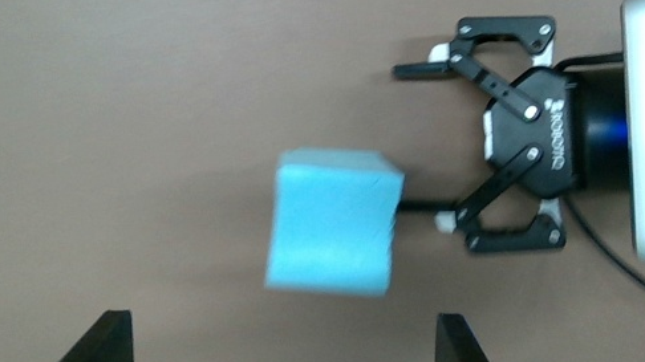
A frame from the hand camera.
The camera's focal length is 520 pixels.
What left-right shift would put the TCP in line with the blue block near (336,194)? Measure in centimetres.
1.9 to the right

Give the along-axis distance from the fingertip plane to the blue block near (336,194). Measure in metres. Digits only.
0.094

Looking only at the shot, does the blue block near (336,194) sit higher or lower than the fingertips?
higher

